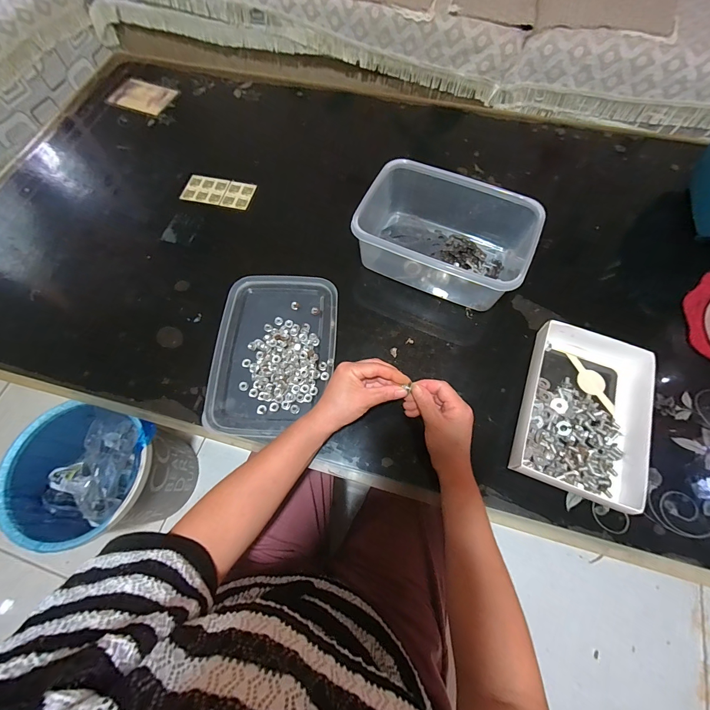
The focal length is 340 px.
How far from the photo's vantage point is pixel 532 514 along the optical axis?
0.403 metres

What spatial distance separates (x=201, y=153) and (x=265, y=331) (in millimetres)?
424

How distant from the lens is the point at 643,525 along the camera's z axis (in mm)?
400

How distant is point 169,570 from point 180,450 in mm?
521

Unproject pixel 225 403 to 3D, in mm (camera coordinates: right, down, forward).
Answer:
(-175, 66, 458)

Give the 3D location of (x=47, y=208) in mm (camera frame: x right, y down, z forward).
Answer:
(-522, -248, 575)

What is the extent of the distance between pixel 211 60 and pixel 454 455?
4.995 feet

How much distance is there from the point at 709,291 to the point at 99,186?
3.324ft

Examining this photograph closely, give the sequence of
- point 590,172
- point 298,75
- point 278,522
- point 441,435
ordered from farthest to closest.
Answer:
point 298,75 > point 590,172 > point 278,522 > point 441,435

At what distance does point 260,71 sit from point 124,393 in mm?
1290

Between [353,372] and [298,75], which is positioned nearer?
[353,372]

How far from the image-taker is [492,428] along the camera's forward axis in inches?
17.51

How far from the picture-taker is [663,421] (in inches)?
17.52

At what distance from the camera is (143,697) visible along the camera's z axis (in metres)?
0.191

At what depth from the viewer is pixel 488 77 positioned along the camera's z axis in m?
0.966

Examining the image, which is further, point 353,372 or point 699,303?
point 699,303

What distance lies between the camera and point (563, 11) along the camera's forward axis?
0.907 m

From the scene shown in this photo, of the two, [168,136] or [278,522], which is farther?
[168,136]

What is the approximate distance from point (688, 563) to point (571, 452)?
16.3 centimetres

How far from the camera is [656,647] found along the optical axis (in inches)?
27.55

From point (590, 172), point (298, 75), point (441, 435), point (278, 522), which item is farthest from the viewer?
point (298, 75)

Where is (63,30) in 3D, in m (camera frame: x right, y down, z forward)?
(-0.897, -0.999, 1.042)

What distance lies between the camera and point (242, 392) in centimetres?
46.3
